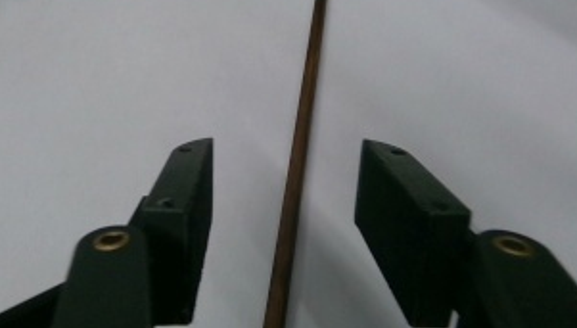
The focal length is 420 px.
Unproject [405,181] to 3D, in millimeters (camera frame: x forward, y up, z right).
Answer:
(81, -3, 22)

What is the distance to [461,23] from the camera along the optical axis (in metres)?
0.166

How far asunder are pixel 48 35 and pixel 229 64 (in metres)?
0.092

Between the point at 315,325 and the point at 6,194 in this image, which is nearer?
the point at 315,325

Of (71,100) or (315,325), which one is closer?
(315,325)

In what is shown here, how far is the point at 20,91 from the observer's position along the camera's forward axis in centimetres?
17.1

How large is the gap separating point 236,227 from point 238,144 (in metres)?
0.031

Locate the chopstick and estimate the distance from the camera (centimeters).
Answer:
(301, 148), 15.0 centimeters

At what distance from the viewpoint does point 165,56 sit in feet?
0.563

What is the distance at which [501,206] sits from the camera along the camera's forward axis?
0.138 metres

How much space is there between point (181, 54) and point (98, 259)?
126 millimetres

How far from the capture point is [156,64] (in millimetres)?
170

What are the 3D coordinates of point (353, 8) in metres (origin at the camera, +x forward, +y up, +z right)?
(0.174, 0.065, 0.027)

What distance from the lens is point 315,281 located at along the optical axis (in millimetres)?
132

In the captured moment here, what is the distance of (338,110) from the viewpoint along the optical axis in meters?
0.155

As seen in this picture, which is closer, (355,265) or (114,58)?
(355,265)

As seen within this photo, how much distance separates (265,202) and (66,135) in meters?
0.087

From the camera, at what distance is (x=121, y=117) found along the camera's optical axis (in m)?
0.161
